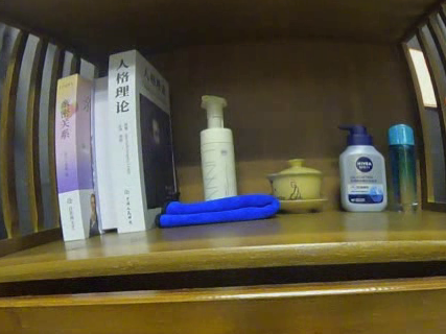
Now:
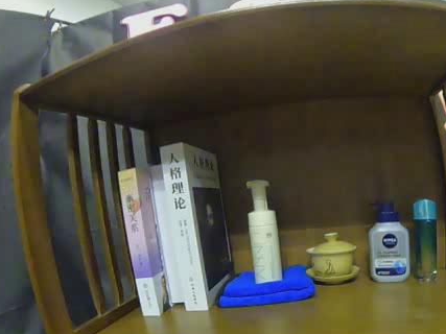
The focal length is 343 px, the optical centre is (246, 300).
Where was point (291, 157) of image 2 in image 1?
[252, 92]
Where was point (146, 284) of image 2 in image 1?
[71, 199]
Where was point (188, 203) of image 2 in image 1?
[132, 107]
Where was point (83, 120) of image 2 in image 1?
[33, 39]
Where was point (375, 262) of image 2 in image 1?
[347, 188]
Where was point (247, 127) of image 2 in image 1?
[205, 60]
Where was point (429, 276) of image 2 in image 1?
[409, 208]
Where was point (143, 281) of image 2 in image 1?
[68, 195]
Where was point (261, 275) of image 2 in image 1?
[213, 195]
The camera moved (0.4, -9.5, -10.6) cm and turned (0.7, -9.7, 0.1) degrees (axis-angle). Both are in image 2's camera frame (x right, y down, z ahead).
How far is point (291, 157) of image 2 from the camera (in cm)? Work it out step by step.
In image 1: (252, 92)
Lens distortion: too large to triangulate
Estimated depth ≈ 55.1 cm
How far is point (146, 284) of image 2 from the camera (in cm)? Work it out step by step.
In image 1: (71, 199)
Lens distortion: too large to triangulate
Estimated depth ≈ 46.7 cm
